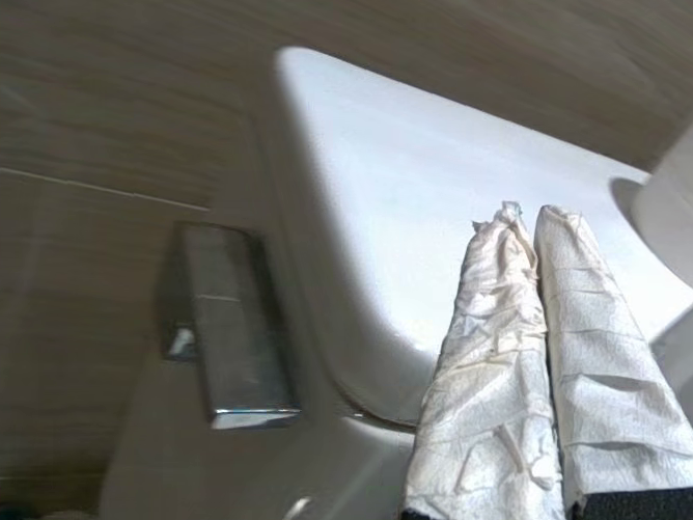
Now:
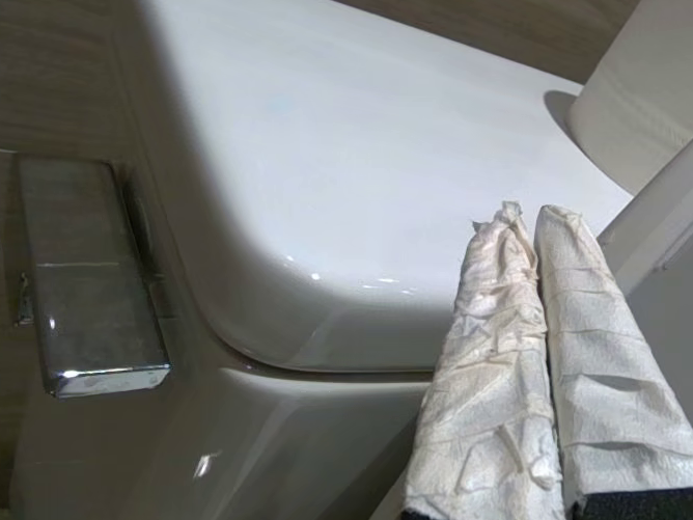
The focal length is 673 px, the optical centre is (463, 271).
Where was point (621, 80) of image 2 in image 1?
[681, 180]
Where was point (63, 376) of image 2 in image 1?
[218, 412]
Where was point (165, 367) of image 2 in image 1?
[296, 412]
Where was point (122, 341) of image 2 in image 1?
[265, 387]
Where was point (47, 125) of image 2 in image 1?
[168, 174]
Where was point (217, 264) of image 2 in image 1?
[346, 331]
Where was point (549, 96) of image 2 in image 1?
[614, 182]
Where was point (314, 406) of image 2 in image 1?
[408, 453]
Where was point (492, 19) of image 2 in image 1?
[563, 102]
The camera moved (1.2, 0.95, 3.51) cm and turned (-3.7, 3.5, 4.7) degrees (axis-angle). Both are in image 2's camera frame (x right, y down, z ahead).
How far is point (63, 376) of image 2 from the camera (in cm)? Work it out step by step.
Same point in image 1: (218, 412)
Lens distortion: small
Without the rotation = (218, 412) rotated by (3.7, -3.5, -4.7) degrees = (185, 391)
Shift in x = 185 − 63 = 122 px
Pixels from centre = 185 − 463 = -278 px
Depth = (focal length × move right − pixels from centre × move ahead) / shift = (673 × 1.2 − (-278) × 3.51) / 122 = (807.6 − (-975.78)) / 122 = 1783.38 / 122 = 14.6 cm
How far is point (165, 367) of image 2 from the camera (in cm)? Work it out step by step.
Same point in image 1: (296, 412)
Lens distortion: small
Without the rotation = (296, 412) rotated by (3.7, -3.5, -4.7) degrees = (264, 384)
Shift in x = 264 − 165 = 99 px
Pixels from centre = 264 − 463 = -199 px
Depth = (focal length × move right − pixels from centre × move ahead) / shift = (673 × 1.2 − (-199) × 3.51) / 99 = (807.6 − (-698.49)) / 99 = 1506.09 / 99 = 15.2 cm
